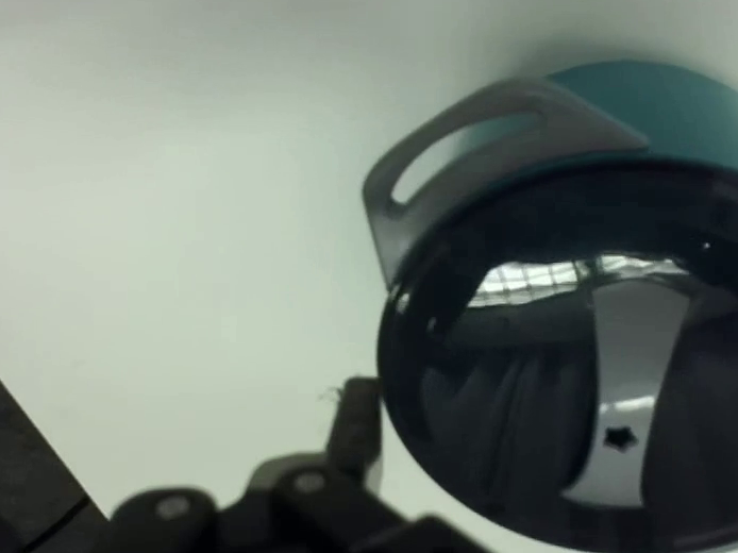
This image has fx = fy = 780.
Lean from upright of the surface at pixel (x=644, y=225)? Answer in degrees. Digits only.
80

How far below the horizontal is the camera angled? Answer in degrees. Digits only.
55

